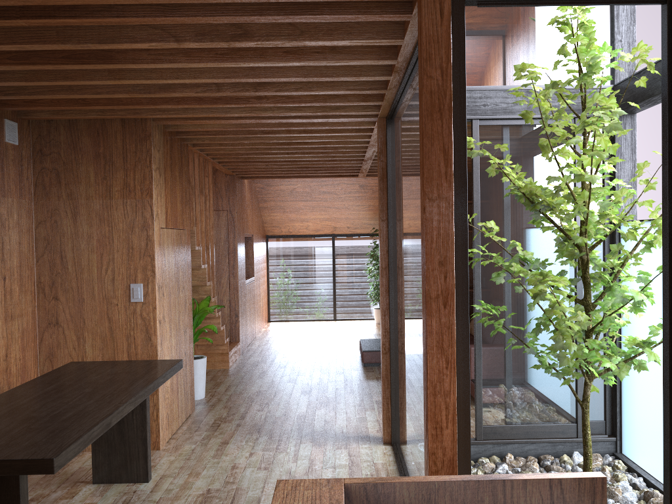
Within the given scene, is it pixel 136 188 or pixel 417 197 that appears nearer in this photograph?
pixel 417 197

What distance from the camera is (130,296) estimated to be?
404 cm

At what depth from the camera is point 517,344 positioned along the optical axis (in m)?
4.13

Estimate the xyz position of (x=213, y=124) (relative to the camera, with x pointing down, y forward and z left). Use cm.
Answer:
(-98, 434, 98)

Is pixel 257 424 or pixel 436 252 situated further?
pixel 257 424

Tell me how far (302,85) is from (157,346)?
2.07m

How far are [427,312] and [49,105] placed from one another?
284 cm

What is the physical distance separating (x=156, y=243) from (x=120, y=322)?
23.8 inches

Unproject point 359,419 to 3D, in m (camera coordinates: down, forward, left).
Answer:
(1.32, 4.68, -0.12)

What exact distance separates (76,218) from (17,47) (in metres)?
1.73

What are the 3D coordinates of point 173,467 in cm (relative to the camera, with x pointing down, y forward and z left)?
(137, 375, 111)

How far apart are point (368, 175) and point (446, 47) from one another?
231 inches

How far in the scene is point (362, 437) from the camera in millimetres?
4260

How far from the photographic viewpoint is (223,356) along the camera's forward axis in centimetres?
665

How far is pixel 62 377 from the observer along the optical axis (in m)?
3.24

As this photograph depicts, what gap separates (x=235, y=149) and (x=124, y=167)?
61.5 inches

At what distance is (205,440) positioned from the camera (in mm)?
4267

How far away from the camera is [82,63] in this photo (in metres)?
2.74

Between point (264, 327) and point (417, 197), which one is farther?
point (264, 327)

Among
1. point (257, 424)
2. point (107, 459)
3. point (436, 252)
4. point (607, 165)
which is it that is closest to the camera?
point (436, 252)

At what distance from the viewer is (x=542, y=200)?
3113mm

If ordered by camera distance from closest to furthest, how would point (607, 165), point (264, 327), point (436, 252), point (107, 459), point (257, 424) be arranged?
point (436, 252), point (607, 165), point (107, 459), point (257, 424), point (264, 327)

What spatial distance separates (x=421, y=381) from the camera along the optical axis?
2.73 metres
